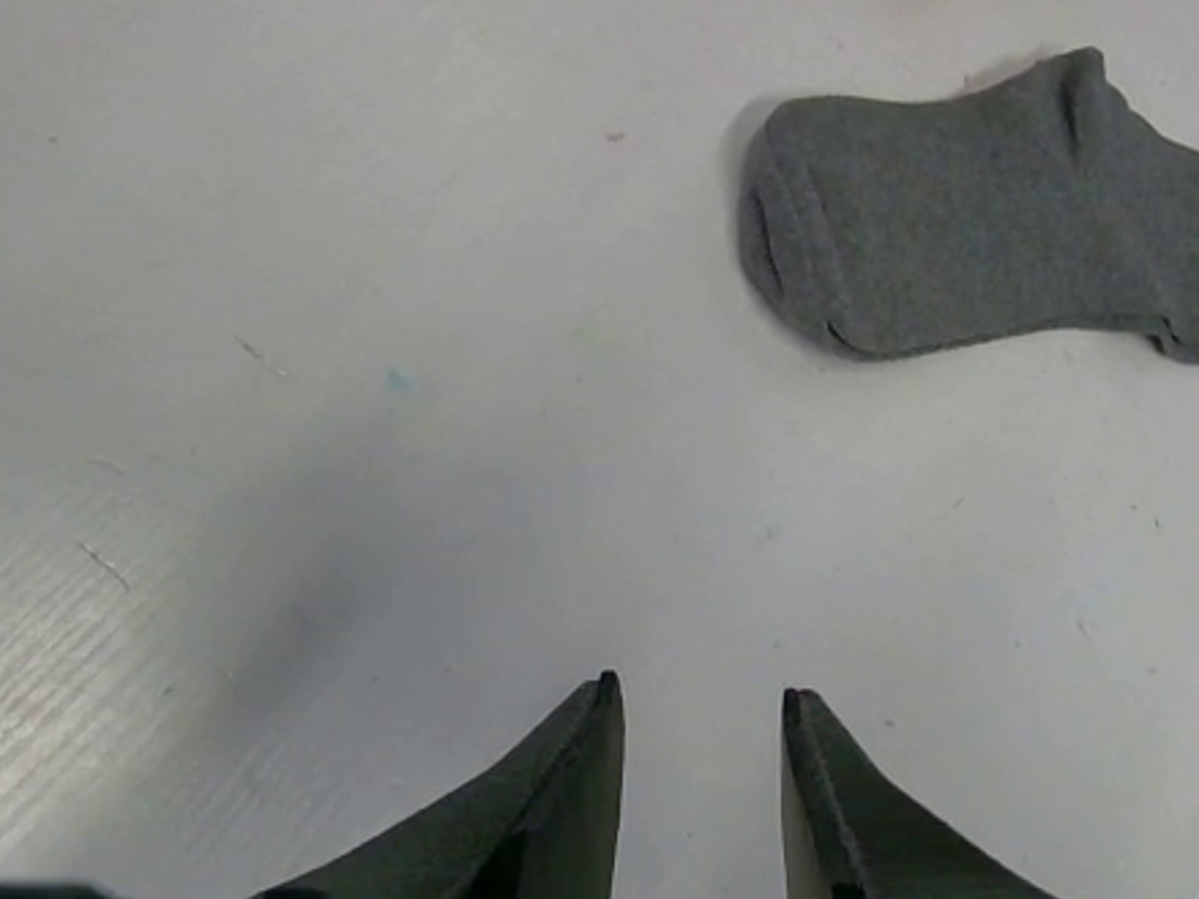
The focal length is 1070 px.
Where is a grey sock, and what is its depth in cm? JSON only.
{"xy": [1014, 206], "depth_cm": 38.5}
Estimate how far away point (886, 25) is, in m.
0.376
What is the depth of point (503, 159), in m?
0.311
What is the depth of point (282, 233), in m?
0.282
